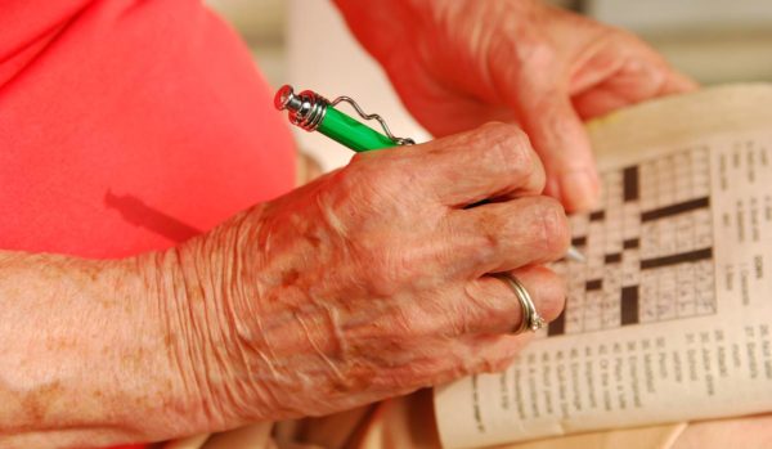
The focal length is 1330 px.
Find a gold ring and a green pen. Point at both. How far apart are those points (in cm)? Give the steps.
Gold ring: at (525, 304), depth: about 45.4 cm
Green pen: at (346, 126), depth: about 46.4 cm
Difference in the image plane: about 8.7 cm
Depth difference = 46.4 - 45.4 = 1.0 cm
Total distance = sqrt(difference in the image plane^2 + depth difference^2) = sqrt(8.7^2 + 1.0^2) = 8.8 cm
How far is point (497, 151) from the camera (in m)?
0.442
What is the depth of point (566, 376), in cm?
48.9
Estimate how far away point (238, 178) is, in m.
0.563
